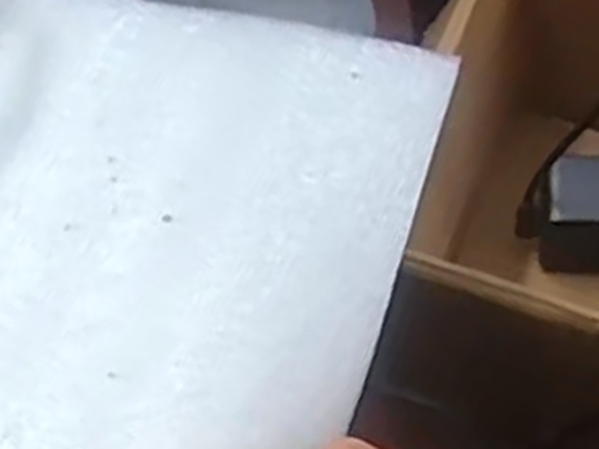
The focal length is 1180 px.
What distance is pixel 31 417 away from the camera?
1.115 feet

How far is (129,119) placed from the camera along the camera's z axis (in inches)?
15.27

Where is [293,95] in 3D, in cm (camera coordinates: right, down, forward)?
(-0.2, -4.2, 39.1)

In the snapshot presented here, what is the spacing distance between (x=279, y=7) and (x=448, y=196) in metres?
0.288

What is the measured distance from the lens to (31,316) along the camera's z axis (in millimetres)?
358

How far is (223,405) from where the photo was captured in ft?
1.115

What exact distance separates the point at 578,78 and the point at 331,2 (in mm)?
340

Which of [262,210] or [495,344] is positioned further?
[495,344]

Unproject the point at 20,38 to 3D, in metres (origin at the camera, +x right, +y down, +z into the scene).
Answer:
(-0.097, -0.064, 0.420)

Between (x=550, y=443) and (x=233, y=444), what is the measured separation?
1.019 ft

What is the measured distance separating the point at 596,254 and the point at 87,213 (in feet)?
1.246

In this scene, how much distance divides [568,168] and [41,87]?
0.344 metres

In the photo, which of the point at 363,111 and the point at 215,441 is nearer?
the point at 215,441

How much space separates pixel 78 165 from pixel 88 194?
0.012 metres

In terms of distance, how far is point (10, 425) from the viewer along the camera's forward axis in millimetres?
340

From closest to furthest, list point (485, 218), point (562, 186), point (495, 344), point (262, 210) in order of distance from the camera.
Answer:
point (262, 210), point (495, 344), point (562, 186), point (485, 218)

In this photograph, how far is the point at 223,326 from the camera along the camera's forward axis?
350 millimetres

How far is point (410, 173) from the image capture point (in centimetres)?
37.0

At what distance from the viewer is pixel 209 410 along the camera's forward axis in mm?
338

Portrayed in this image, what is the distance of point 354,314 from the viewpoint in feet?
1.165

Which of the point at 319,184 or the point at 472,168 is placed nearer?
the point at 319,184

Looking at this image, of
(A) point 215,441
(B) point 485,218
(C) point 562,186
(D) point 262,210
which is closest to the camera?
(A) point 215,441

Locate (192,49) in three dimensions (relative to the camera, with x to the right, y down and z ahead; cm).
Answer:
(-3.5, -5.8, 40.2)
